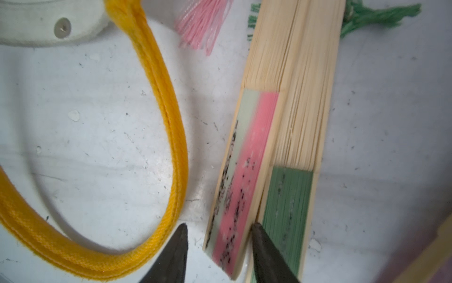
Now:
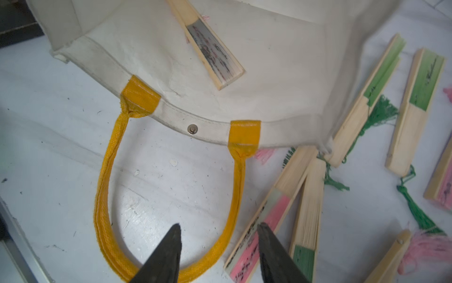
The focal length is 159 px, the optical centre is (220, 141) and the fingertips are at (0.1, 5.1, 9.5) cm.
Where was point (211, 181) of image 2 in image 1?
[135, 120]
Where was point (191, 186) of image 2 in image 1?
[110, 140]
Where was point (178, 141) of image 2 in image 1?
[65, 78]
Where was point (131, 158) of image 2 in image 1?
[24, 133]
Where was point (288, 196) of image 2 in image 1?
[273, 90]
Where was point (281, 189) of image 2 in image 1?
[256, 85]
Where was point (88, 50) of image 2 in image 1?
out of view
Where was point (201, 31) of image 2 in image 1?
out of view
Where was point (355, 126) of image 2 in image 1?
out of view
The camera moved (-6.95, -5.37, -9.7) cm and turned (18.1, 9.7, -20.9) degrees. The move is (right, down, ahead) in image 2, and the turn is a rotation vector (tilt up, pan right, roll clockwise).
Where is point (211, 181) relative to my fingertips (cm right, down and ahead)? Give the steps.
In image 1: (135, 120)
Lens distortion: small
With the camera's turn undone = (135, 120) rotated by (-18.1, -9.7, 20.9) degrees = (105, 133)
Parallax in x = 105 − 211 = -106 px
Pixels from centre = 105 − 220 = -115 px
Depth = (focal length × move right − pixels from centre × move ahead) / parallax = (159 × (-6.95) − (-115) × (-9.7)) / (-106) = (-1105.05 − 1115.5) / (-106) = -2220.55 / (-106) = 20.9 cm
Right of the camera ≈ -1.2 cm
Down from the camera ≈ 4.9 cm
Offset = (right, down, depth) − fingertips = (-1.2, 4.9, 20.9) − (0.1, 5.1, 9.5) = (-1.3, -0.2, 11.4) cm
Between the fingers? no
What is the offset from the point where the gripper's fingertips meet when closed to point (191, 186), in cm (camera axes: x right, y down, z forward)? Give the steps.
In image 1: (110, 140)
Lens distortion: small
With the camera's turn undone = (110, 140) rotated by (-18.1, -9.7, 20.9) degrees = (63, 142)
Parallax in x = 63 − 191 = -128 px
Pixels from centre = 63 − 220 = -157 px
Depth = (focal length × move right − pixels from centre × move ahead) / parallax = (159 × (-6.95) − (-157) × (-9.7)) / (-128) = (-1105.05 − 1522.9) / (-128) = -2627.95 / (-128) = 20.5 cm
Right of the camera ≈ -3.8 cm
Down from the camera ≈ 5.4 cm
Offset = (right, down, depth) − fingertips = (-3.8, 5.4, 20.5) − (0.1, 5.1, 9.5) = (-3.9, 0.3, 11.0) cm
Between the fingers? no
